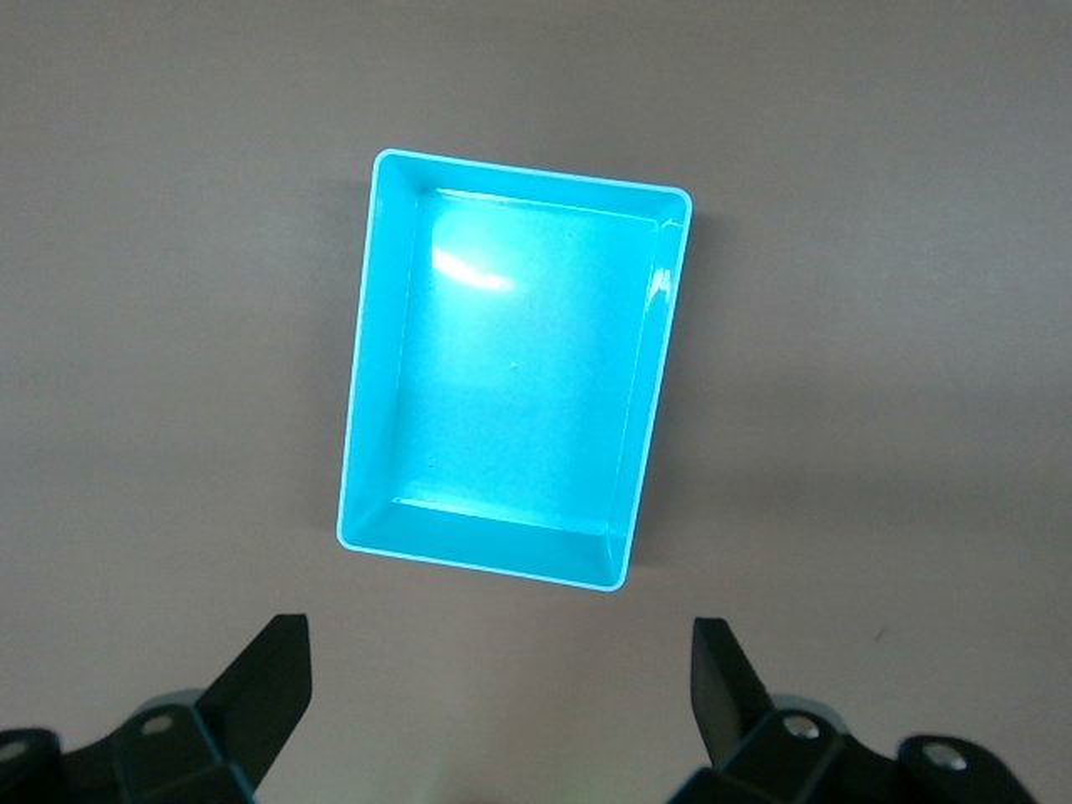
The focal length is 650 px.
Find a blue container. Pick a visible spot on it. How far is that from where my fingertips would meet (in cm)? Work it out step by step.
Where the fingertips would meet: at (500, 654), depth ≈ 16.4 cm
Blue container: at (513, 371), depth ≈ 60.6 cm
Forward = object depth - fingertip depth = 60.6 - 16.4 = 44.2 cm
Right of the fingertips ≈ -1.6 cm
Down from the fingertips ≈ -9.8 cm
Distance = sqrt(forward^2 + right^2 + down^2) = sqrt(44.2^2 + (-1.6)^2 + (-9.8)^2) = 45.3 cm
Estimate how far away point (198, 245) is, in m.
0.60
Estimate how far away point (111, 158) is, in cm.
59.0
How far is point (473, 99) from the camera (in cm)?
56.9
